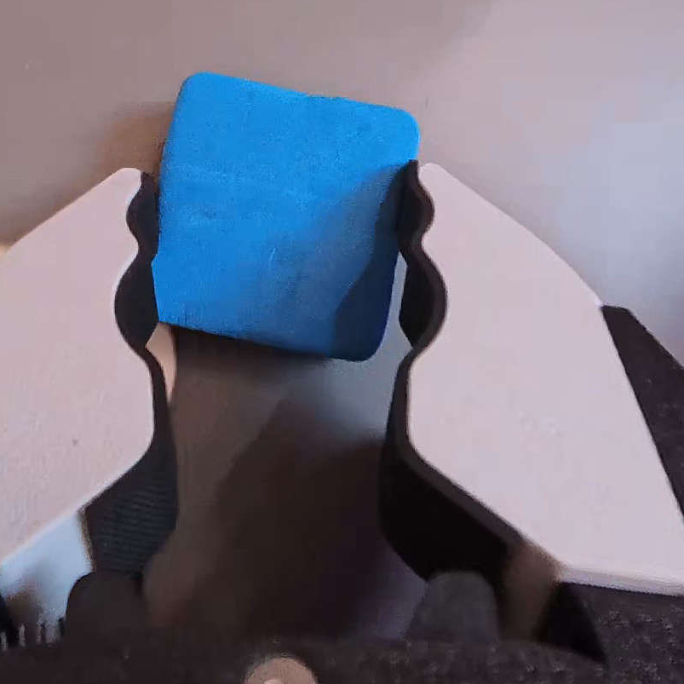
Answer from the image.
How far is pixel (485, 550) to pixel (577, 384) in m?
0.024
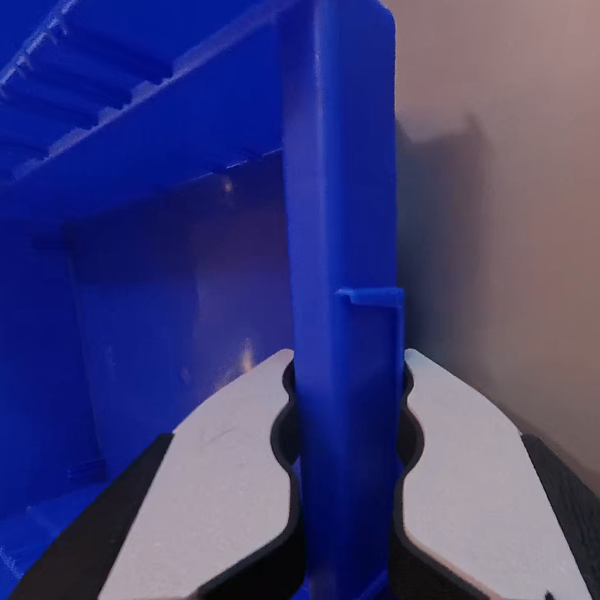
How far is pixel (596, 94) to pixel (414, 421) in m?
0.086
